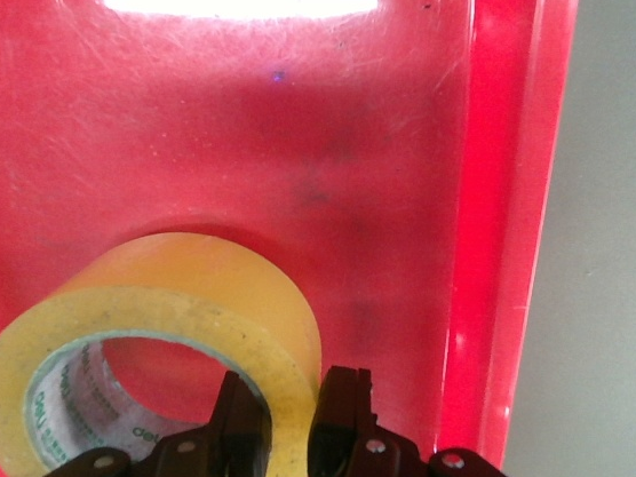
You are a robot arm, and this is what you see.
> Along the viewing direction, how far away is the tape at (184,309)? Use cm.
Approx. 12.3 centimeters
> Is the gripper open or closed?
Partly open, around the tape's wall
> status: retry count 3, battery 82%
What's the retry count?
3
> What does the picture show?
A black gripper has its jaws on either side of the wall of a yellowish tape roll in a scuffed red tray, with a grey surface to the right.
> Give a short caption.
Gripper at a roll of tape
